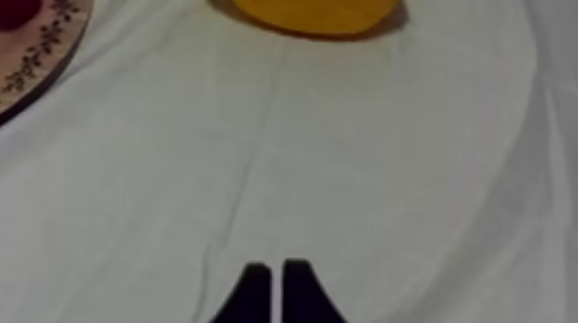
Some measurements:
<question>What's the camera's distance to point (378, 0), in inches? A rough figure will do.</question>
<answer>16 inches</answer>
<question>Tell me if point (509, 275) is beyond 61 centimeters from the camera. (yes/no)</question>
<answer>no</answer>
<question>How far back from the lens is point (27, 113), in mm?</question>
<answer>324 millimeters</answer>
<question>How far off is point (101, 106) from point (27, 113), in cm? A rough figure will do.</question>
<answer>5 centimeters</answer>
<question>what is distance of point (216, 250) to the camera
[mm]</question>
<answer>295 millimeters</answer>
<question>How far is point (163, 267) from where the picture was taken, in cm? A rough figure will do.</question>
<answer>28 centimeters</answer>
